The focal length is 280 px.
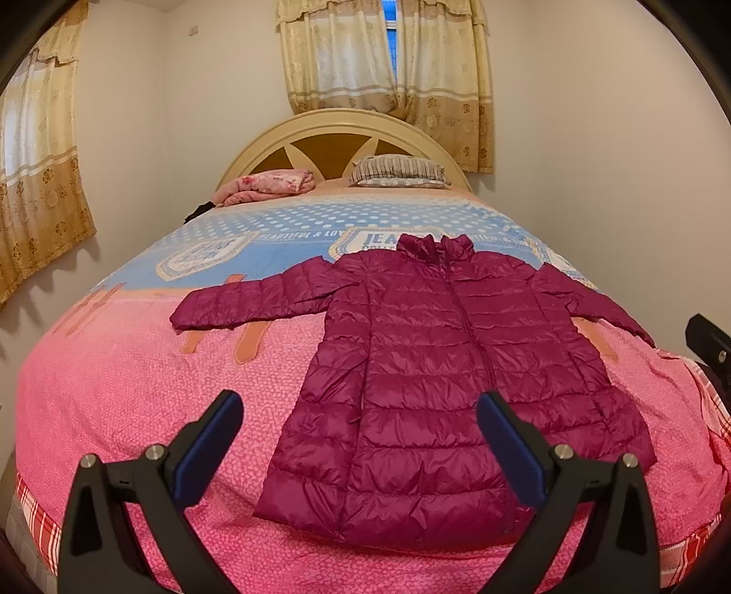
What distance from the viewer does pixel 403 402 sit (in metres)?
0.280

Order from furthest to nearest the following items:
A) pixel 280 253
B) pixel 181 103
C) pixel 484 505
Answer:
pixel 181 103 > pixel 280 253 > pixel 484 505

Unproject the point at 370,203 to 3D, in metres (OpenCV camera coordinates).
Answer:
(0.061, -0.462, 1.138)

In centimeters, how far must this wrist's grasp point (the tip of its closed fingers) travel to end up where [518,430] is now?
7.7

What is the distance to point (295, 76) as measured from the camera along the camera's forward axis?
4.540ft

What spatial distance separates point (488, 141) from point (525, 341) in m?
1.838

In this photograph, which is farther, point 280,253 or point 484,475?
point 280,253

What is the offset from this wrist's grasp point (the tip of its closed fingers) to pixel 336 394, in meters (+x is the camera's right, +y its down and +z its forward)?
(-0.021, 0.054, 0.162)

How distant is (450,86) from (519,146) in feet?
2.211

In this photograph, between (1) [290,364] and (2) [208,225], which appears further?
(2) [208,225]

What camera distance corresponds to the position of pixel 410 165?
1499 millimetres

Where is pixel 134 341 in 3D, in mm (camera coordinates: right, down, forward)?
(-409, 56, 392)

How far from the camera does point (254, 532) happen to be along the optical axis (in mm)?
210

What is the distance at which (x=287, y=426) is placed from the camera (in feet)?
0.864

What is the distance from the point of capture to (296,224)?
91.0 cm

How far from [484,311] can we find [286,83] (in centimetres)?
199.2

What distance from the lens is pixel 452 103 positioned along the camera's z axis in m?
1.429

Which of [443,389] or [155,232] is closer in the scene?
[443,389]

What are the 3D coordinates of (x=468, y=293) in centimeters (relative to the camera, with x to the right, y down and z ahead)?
(20.3, -3.3, 48.0)

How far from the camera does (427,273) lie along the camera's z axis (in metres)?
0.543

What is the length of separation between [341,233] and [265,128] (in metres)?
1.486

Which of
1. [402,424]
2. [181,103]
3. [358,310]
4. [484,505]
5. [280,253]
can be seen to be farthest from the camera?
[181,103]

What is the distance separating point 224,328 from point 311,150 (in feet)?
5.511

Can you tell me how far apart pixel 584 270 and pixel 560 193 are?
0.568 m

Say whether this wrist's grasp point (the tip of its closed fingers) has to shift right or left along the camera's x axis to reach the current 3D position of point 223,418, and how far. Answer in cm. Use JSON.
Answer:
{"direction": "left", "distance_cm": 4.7}

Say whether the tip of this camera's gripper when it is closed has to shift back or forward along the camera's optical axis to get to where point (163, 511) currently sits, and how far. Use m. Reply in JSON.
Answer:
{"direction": "back", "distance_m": 0.090}

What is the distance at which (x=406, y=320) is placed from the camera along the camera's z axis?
15.52 inches
